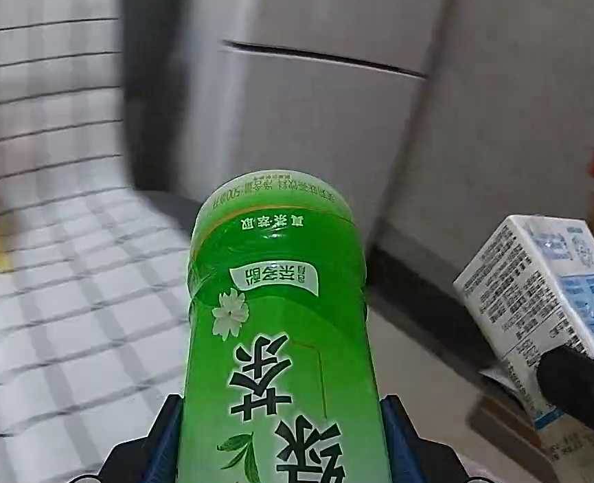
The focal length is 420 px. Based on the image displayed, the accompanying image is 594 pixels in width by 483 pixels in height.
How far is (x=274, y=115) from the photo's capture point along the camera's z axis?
0.576 m

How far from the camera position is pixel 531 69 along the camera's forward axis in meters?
0.745

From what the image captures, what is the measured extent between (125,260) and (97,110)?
7.63 inches

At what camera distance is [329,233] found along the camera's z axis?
135 mm

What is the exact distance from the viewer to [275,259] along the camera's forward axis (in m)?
0.124

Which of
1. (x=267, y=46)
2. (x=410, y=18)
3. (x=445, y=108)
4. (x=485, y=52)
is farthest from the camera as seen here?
(x=445, y=108)

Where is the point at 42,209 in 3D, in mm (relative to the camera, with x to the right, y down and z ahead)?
(-256, -40, 375)

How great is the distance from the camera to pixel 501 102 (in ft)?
2.661

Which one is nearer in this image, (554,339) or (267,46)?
(554,339)

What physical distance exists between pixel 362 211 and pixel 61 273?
71.8 centimetres

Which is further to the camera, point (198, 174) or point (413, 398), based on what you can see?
point (413, 398)

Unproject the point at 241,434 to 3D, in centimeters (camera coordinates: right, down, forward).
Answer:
(-1.2, 4.3, 8.8)

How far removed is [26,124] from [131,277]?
0.218m

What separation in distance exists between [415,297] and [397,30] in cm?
67.1

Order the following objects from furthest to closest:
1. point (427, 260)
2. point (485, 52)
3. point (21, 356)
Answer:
point (427, 260) → point (485, 52) → point (21, 356)

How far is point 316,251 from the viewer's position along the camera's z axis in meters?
0.128

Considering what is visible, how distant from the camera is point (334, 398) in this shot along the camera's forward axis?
96 millimetres

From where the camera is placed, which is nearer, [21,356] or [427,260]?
[21,356]

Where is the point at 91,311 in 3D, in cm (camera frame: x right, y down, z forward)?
(-13.7, 4.4, 25.6)

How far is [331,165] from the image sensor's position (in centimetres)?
74.1

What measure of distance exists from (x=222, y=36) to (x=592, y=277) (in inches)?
20.04

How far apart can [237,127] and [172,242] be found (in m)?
0.249

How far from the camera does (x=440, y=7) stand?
74.6 centimetres
